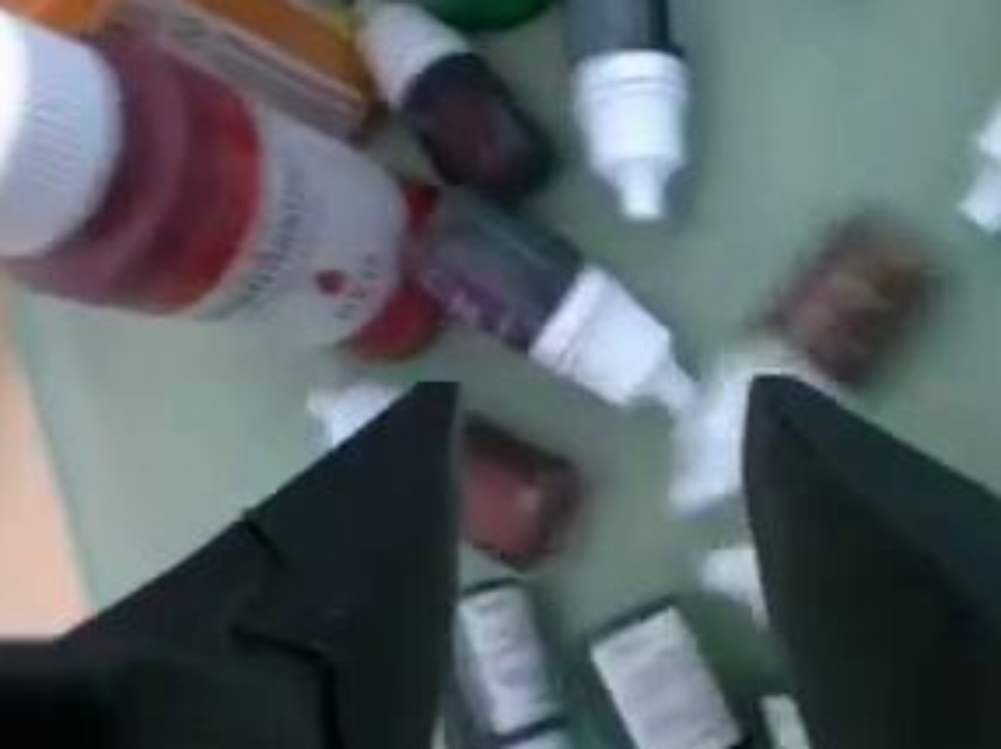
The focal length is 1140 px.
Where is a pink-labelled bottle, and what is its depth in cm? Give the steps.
Position in the image: (68, 155)
Opposite edges: (34, 286), (79, 45)
Size in pixels = √((79 − 34)² + (286 − 45)²) = 245 px
Actual size ≈ 2.9 cm
Distance from the camera = focal length × actual size ÷ size in pixels = 1140 × 2.9 ÷ 245 = 13.5 cm
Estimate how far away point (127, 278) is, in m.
0.14
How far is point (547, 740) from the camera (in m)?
0.16
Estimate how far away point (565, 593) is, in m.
0.18
